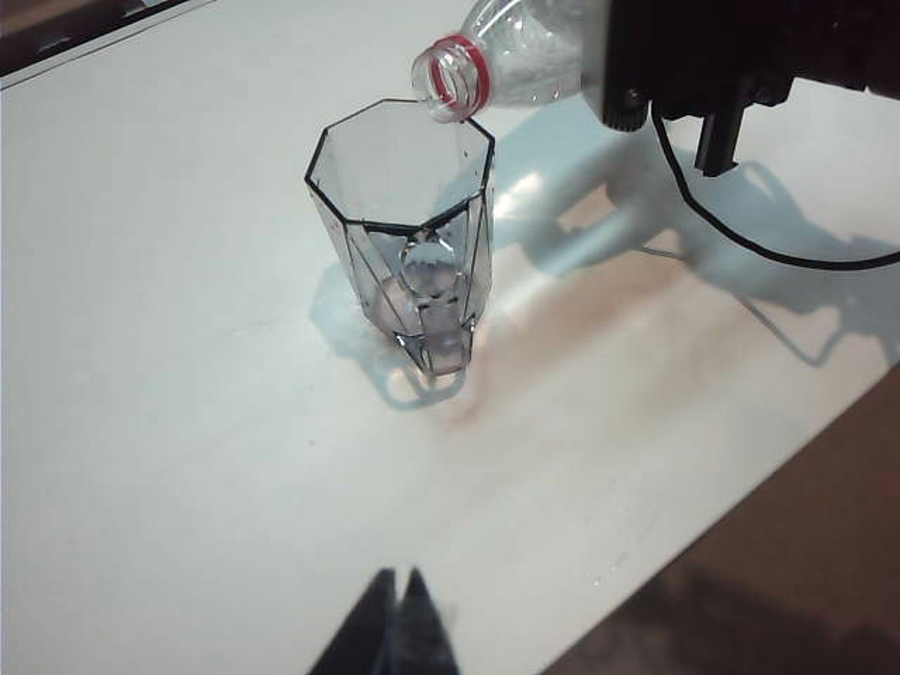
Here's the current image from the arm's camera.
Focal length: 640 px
* **lateral correction for the bottle located at (x=513, y=55):** right
* **forward reach from the gripper tips to the bottle located at (x=513, y=55):** 22.8 cm
